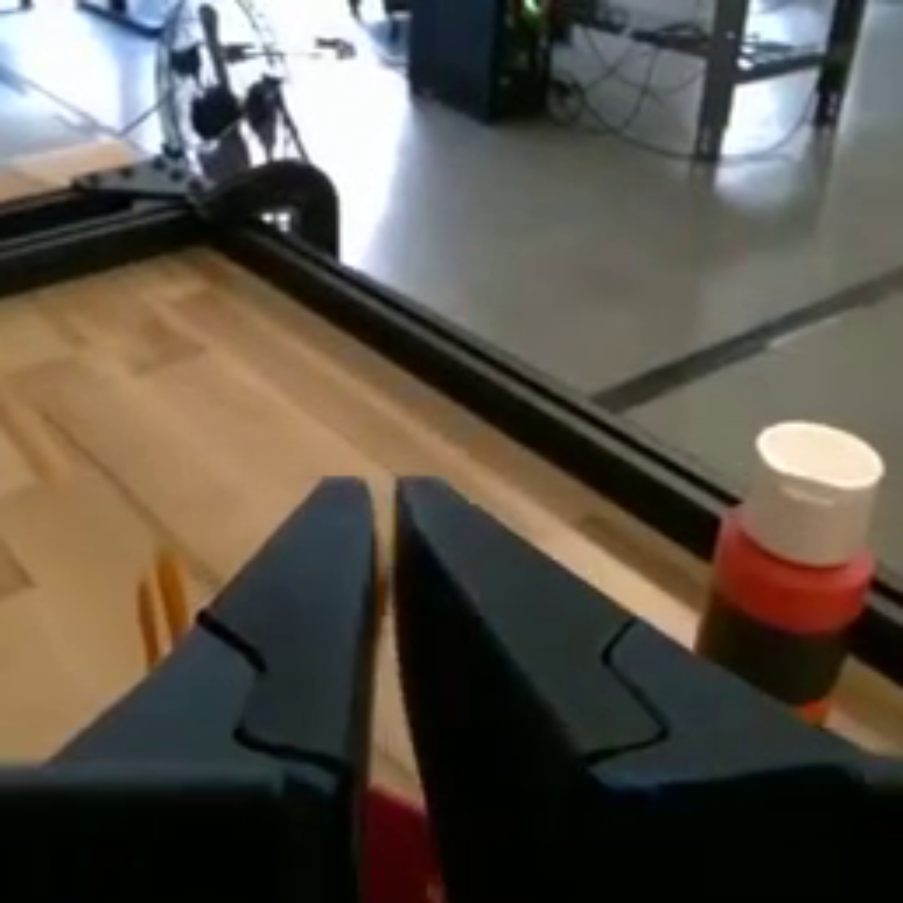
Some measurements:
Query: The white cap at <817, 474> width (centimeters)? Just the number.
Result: 2.5
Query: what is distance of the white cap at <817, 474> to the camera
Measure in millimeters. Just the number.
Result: 247
